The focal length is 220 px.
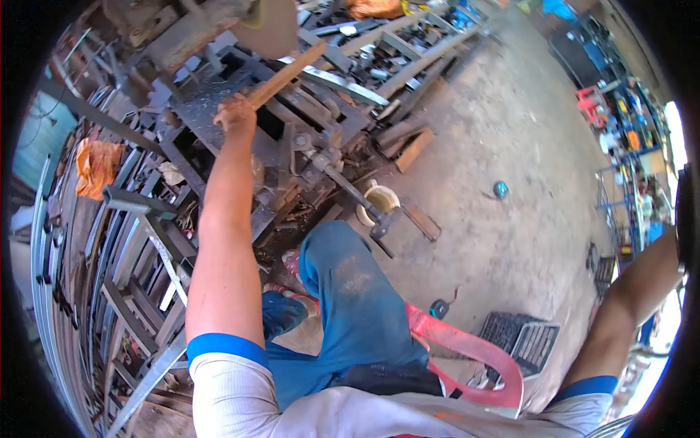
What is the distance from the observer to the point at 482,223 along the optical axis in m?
0.989

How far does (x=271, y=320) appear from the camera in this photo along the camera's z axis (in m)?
0.617

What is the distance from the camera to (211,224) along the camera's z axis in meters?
0.224

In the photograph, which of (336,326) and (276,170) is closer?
(336,326)

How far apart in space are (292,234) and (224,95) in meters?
0.577

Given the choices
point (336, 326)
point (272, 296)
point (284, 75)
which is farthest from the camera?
point (272, 296)

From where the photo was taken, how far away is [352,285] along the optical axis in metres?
0.407

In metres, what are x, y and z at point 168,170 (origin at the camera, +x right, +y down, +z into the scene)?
(-0.804, -0.221, 0.715)

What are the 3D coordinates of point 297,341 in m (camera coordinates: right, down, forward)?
(-0.239, 0.525, 0.856)

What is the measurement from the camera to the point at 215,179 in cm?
26.7

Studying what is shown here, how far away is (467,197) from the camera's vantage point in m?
0.992

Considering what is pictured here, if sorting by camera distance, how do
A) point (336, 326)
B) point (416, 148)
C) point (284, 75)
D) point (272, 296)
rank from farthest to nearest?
1. point (416, 148)
2. point (272, 296)
3. point (284, 75)
4. point (336, 326)

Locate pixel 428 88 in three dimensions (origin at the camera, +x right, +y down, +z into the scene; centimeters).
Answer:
(41.1, -71.0, 100.0)

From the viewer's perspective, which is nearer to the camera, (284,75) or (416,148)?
(284,75)

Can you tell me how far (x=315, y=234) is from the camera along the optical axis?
1.415 feet

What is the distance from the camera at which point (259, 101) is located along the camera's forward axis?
0.475m

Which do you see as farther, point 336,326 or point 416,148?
point 416,148

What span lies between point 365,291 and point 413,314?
5.96 inches

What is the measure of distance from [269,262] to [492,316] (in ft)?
3.738

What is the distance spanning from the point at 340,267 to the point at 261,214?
37.8cm

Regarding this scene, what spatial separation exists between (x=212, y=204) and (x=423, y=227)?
2.822 feet

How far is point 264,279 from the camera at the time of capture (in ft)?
2.756

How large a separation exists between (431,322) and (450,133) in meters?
0.937
